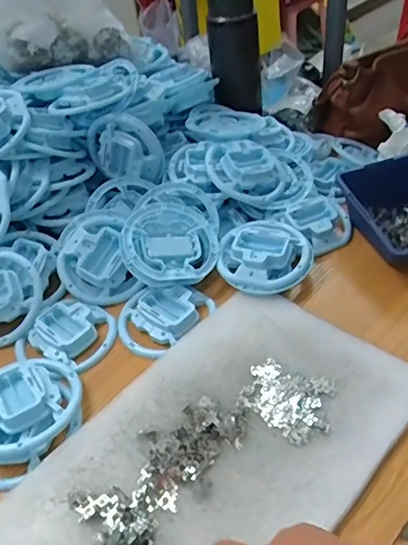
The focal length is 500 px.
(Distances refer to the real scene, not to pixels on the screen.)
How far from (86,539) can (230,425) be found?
137mm

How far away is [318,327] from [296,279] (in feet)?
0.198

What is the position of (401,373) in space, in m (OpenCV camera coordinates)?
(0.177, 0.090, 0.445)

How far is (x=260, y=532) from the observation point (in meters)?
0.366

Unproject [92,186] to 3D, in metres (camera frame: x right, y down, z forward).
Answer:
(-0.152, -0.118, 0.685)

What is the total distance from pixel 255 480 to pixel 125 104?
469 mm

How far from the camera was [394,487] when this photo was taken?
381 mm

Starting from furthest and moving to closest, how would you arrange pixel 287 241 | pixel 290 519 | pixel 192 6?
1. pixel 192 6
2. pixel 287 241
3. pixel 290 519

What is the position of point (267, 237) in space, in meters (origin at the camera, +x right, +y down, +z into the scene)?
(0.071, -0.039, 0.555)

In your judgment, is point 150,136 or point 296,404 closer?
point 296,404

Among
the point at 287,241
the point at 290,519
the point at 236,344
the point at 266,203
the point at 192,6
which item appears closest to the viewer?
the point at 290,519

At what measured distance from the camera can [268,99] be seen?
0.757m

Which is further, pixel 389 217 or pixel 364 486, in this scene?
pixel 389 217

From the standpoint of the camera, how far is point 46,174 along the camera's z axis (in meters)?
0.606

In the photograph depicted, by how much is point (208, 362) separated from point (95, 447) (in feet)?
0.409

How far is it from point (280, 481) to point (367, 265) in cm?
27.5

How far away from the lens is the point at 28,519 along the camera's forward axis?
0.395 metres

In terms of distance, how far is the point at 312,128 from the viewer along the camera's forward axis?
2.456 ft

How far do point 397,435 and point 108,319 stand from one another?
1.006 ft

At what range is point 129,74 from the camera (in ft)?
2.141

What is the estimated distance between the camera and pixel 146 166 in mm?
625

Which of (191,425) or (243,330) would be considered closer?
(191,425)

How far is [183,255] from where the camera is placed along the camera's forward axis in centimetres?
55.5
